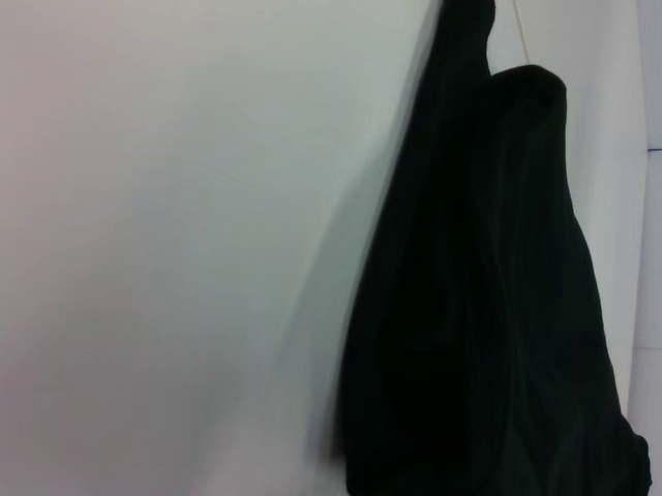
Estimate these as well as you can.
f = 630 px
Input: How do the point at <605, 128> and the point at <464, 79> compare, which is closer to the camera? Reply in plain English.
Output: It's the point at <464, 79>.
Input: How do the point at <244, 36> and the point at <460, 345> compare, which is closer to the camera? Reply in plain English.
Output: It's the point at <244, 36>.
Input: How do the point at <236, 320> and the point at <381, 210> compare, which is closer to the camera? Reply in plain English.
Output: It's the point at <236, 320>.
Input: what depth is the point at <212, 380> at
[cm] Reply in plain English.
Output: Looks like 13.5 cm.
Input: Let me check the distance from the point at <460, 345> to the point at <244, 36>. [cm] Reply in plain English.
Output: About 11.0 cm apart.
